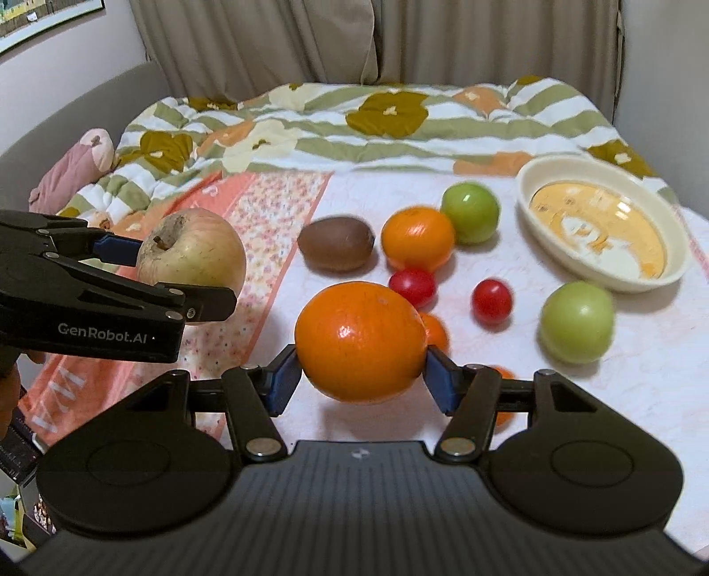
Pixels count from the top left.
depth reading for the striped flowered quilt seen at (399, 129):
84.9 cm
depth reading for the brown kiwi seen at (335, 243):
25.9 cm
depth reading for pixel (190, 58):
119.7 cm
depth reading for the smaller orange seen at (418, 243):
23.9 cm
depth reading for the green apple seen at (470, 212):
25.2 cm
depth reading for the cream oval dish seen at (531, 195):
30.0 cm
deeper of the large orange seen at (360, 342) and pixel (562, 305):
pixel (562, 305)
